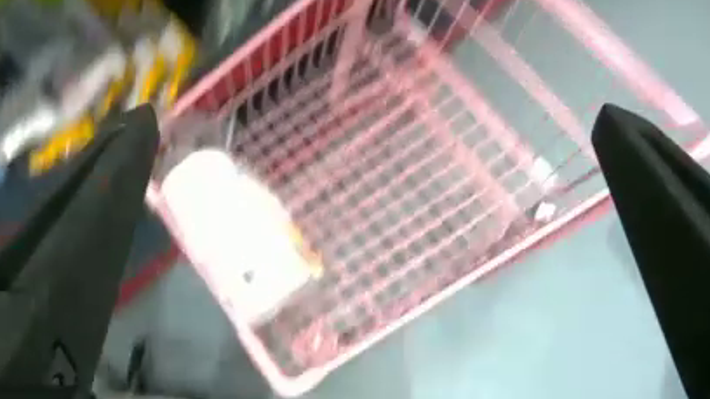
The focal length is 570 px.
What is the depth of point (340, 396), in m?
1.184
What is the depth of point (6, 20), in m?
0.834
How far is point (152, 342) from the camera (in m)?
1.162
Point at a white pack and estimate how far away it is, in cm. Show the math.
Position in the image: (235, 223)
Edge pixels: (177, 164), (293, 294)
Span in pixels = sqrt((293 - 177)^2 + (294 - 164)^2) = 174 px
Physical span ≈ 16.9 cm
Distance from the camera = focal length * physical span / span in pixels = 570 * 16.9 / 174 = 55.4 cm
